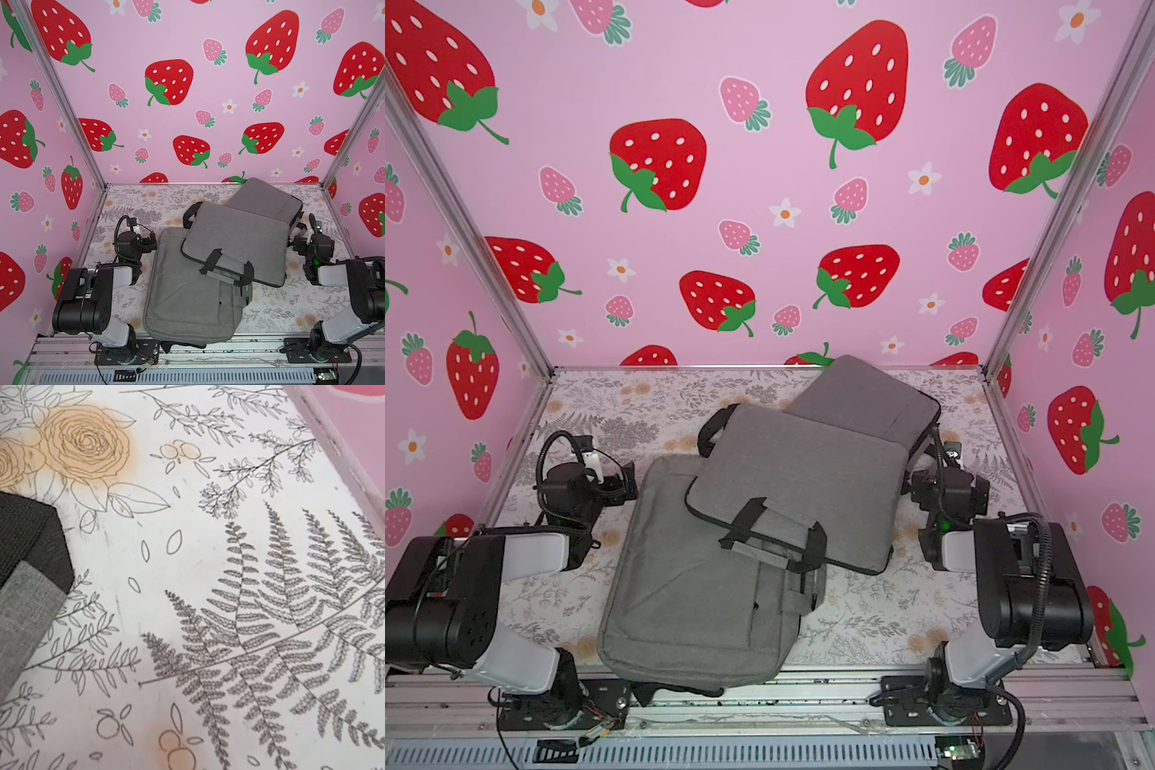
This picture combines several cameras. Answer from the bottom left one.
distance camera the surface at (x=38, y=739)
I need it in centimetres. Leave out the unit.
15.9

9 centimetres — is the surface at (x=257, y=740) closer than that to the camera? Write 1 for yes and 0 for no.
0

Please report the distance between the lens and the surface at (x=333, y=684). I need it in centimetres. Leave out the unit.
20.6

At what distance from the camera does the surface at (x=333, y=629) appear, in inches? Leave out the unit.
8.6

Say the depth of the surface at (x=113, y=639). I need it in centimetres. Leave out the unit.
18.3

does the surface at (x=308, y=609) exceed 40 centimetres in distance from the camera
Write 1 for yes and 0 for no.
0

